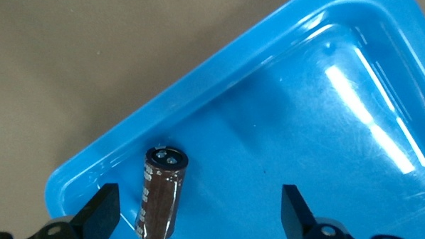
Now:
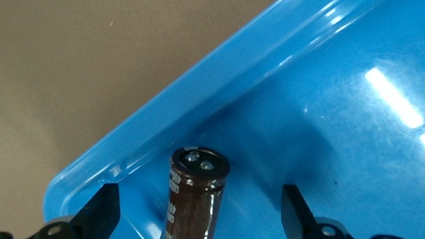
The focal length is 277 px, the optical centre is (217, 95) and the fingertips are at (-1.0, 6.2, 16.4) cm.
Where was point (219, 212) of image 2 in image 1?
[181, 193]
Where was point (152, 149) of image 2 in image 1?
[132, 147]
